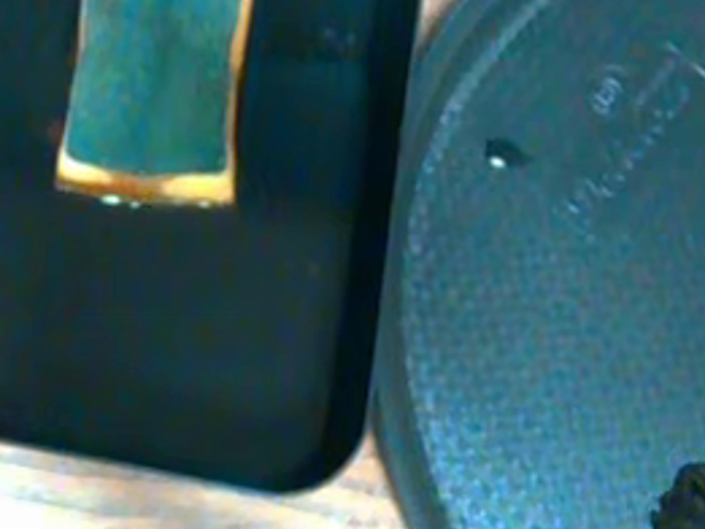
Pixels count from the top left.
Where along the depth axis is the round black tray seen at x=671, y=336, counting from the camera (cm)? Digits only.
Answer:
31.2
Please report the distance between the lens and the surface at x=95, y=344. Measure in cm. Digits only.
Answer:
27.2
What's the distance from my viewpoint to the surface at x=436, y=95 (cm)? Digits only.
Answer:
31.3
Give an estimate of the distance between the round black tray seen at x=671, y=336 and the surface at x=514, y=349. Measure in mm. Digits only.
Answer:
56
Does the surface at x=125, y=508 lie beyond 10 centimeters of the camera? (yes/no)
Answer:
Yes
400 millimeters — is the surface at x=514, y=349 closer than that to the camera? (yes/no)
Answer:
Yes
